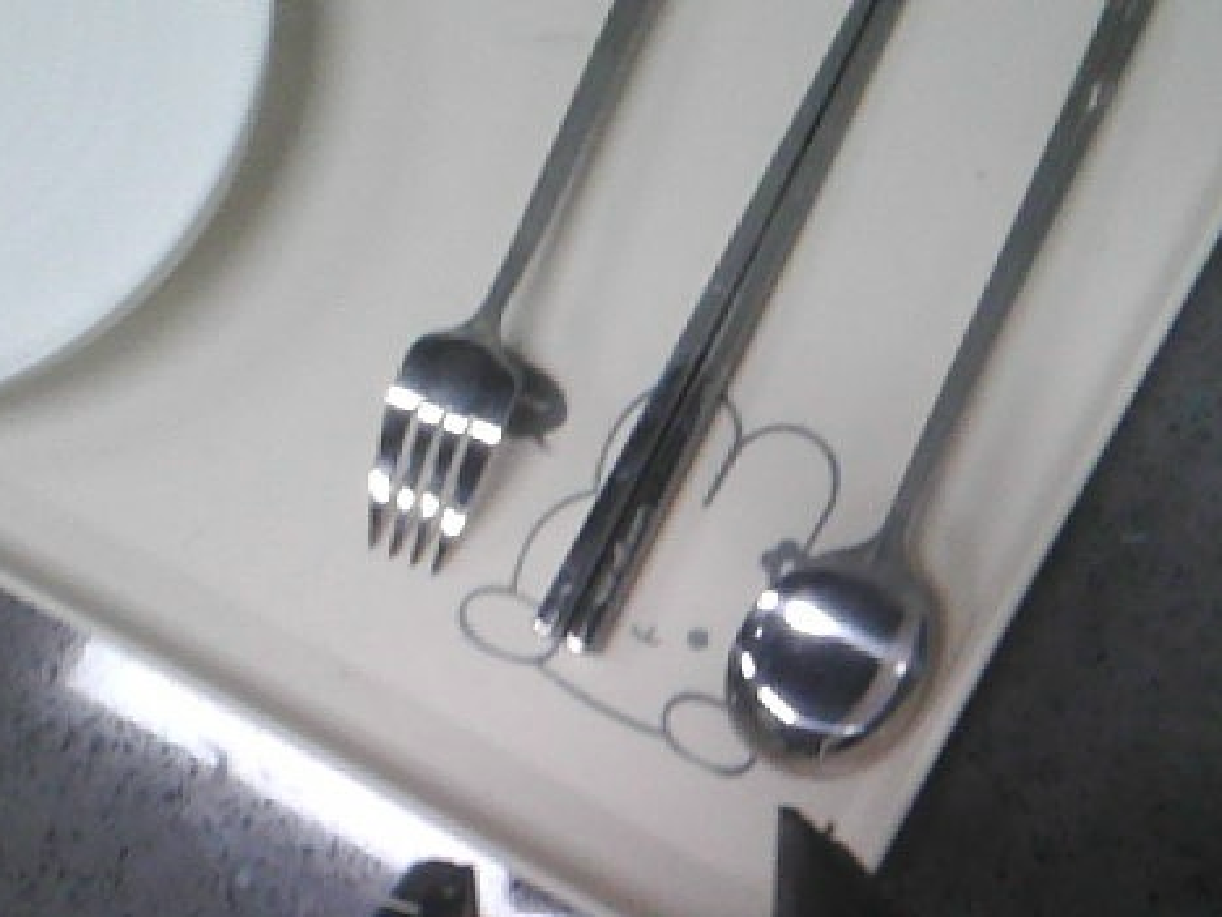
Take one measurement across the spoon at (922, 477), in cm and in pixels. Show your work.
Real size: about 15.2 cm
Endpoints: (779, 764), (1113, 96)
Apparent size = sqrt((1113 - 779)^2 + (764 - 96)^2) = 747 px
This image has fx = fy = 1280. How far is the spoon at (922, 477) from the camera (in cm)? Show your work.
Distance = focal length * real size / apparent size = 1280 * 15.2 / 747 = 26.0 cm
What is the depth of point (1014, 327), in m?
0.262
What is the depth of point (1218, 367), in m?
0.259
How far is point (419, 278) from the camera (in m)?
0.274
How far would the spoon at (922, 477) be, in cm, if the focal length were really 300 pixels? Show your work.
Distance = focal length * real size / apparent size = 300 * 15.2 / 747 = 6.1 cm
